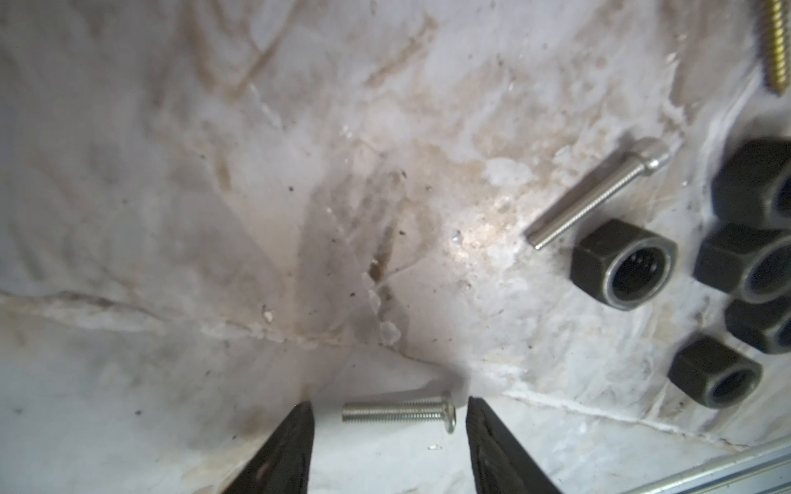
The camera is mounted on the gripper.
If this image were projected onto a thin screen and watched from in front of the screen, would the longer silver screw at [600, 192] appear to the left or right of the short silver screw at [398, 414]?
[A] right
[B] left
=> A
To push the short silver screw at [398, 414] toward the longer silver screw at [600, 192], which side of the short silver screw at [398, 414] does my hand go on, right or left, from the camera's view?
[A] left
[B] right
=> A
